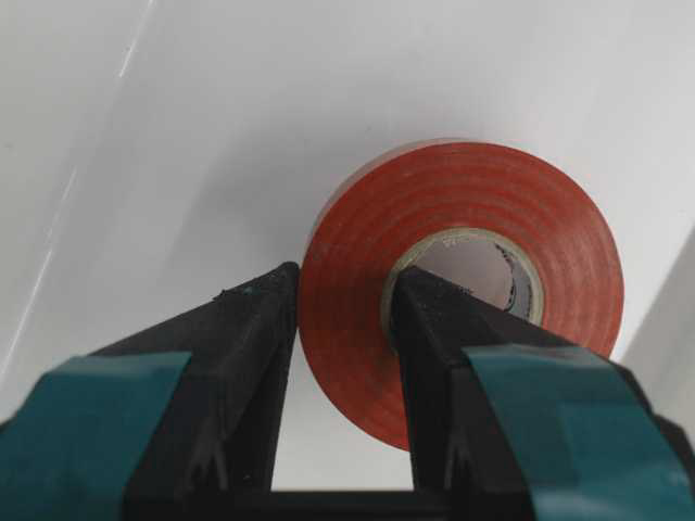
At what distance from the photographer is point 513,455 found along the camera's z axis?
0.074 meters

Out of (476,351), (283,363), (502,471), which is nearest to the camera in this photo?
(502,471)

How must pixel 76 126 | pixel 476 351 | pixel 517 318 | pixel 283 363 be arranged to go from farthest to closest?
pixel 76 126 > pixel 283 363 > pixel 517 318 > pixel 476 351

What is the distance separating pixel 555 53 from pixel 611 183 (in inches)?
1.51

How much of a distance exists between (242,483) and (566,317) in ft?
0.249

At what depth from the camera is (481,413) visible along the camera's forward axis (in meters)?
0.083

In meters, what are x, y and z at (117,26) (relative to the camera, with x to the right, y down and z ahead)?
(-0.055, -0.057, 0.171)

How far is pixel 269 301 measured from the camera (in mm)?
129

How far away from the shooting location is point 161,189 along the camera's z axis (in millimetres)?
182

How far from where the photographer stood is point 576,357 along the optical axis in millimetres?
95

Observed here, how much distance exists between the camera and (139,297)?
0.187m

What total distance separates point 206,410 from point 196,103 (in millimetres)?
115

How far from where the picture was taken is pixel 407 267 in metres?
0.153

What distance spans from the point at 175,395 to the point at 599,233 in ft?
0.325

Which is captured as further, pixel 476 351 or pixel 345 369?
pixel 345 369

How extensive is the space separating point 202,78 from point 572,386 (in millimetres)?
130

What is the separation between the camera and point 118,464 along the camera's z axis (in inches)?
2.77

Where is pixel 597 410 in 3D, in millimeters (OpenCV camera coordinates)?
(29, 17, 77)

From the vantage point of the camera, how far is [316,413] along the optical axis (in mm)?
195

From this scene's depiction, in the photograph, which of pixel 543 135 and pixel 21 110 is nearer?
pixel 21 110

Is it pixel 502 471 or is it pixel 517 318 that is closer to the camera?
pixel 502 471

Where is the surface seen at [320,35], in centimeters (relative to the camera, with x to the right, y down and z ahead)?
(-0.4, -5.7, 17.7)
